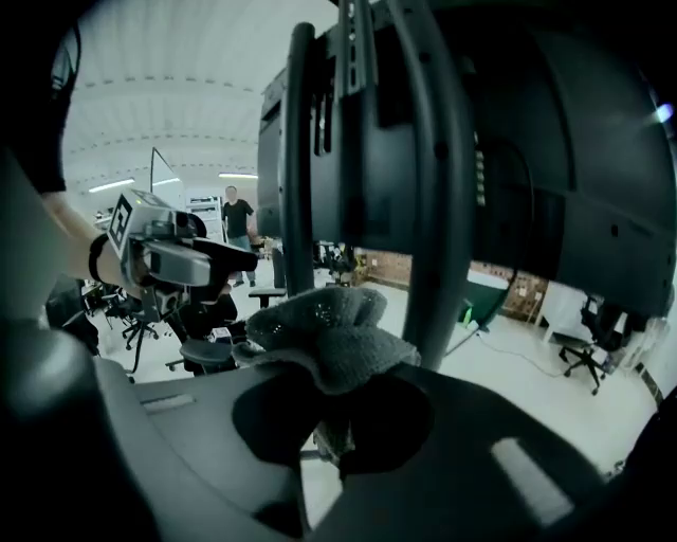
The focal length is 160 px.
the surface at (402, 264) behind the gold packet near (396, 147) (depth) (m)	No gold packet in this image
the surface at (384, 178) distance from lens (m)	0.209
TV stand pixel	(440, 212)
